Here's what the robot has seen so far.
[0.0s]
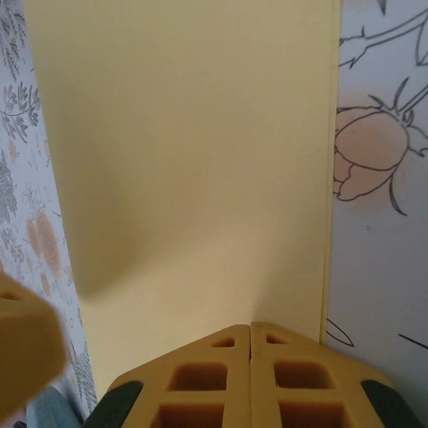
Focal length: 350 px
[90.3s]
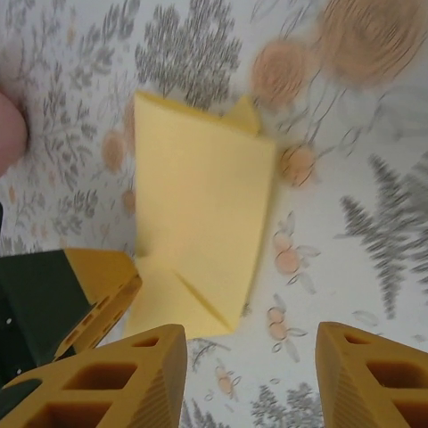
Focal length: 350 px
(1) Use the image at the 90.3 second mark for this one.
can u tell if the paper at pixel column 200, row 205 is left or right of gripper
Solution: Left.
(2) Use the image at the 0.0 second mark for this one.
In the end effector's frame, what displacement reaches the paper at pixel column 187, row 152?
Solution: The move is 0.7 inches to the left, 1.8 inches up and 1.0 inches forward.
